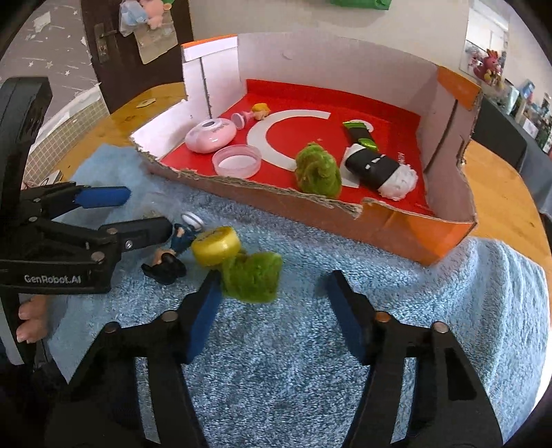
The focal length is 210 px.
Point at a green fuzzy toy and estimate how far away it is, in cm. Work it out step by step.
Position in the image: (250, 277)
Endpoints: (222, 277), (278, 277)
Apparent size = 278 − 222 = 56 px
Physical size ≈ 2.9 cm
Depth = focal length × physical size ÷ apparent size = 210 × 2.9 ÷ 56 = 10.9 cm
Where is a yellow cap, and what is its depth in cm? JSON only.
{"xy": [217, 244], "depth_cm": 11.3}
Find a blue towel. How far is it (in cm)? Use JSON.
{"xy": [275, 377], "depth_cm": 8.9}
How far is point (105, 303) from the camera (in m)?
0.111
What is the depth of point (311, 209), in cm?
11.0
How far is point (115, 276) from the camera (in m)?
0.122
